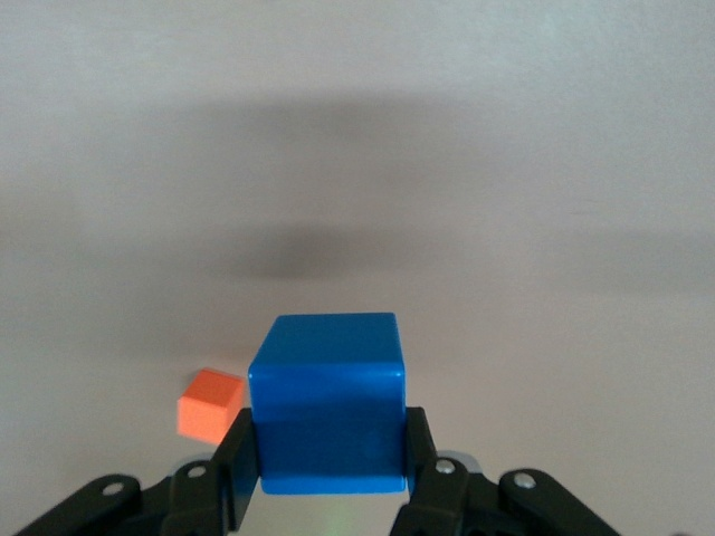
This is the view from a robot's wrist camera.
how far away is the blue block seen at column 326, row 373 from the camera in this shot 13.4 centimetres
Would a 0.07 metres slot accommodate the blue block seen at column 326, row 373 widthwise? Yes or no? yes
